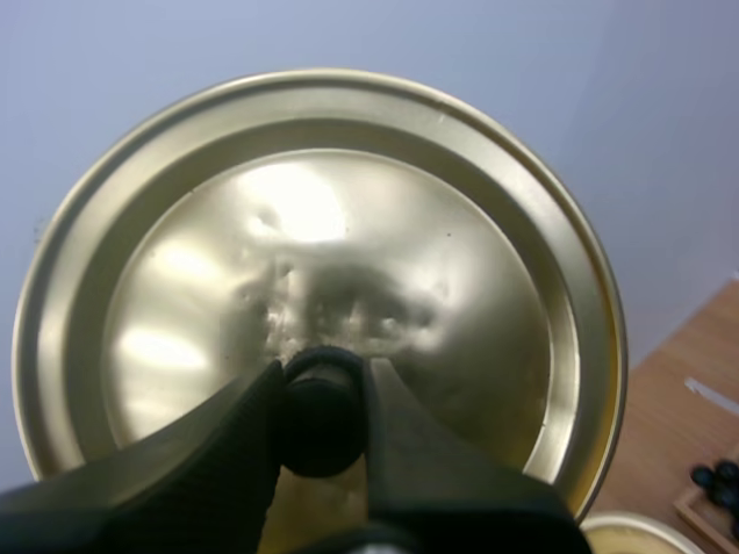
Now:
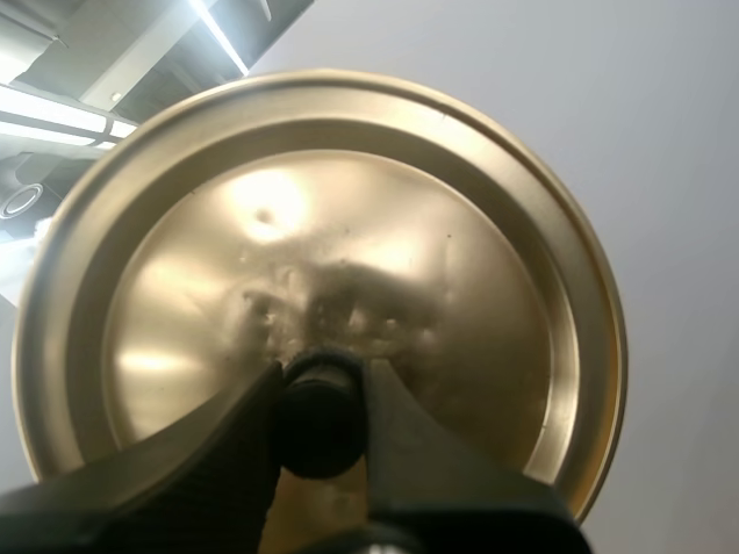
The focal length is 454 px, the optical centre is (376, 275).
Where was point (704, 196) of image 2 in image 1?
[514, 59]
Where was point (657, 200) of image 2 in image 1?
[464, 52]
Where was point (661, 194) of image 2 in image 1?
[470, 46]
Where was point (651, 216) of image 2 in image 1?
[457, 72]
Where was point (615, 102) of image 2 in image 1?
out of view
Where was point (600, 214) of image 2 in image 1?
[399, 57]
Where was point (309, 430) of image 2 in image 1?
moved
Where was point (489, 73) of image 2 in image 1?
out of view
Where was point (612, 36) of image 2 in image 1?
out of view
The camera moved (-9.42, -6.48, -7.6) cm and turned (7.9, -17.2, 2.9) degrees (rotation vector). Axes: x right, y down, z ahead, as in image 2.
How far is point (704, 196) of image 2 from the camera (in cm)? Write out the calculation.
In image 1: (514, 59)
Lens distortion: small
Corrected for the turn = (514, 59) rotated by (-7.9, 17.2, -2.9) degrees = (658, 96)
Shift in y = 96 - 196 = -100 px
Pixels from centre = 96 - 275 = -179 px
Depth = (focal length · move down - pixels from centre · move ahead) / shift = (454 · (-6.48) - (-179) · (-7.6)) / (-100) = (-2941.92 - 1360.4) / (-100) = -4302.32 / (-100) = 43.0 cm
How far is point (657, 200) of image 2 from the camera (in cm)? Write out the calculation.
In image 1: (464, 52)
Lens distortion: small
Corrected for the turn = (464, 52) rotated by (-7.9, 17.2, -2.9) degrees = (598, 99)
Shift in y = 99 - 200 = -101 px
Pixels from centre = 99 - 275 = -176 px
Depth = (focal length · move down - pixels from centre · move ahead) / shift = (454 · (-6.48) - (-176) · (-7.6)) / (-101) = (-2941.92 - 1337.6) / (-101) = -4279.52 / (-101) = 42.4 cm
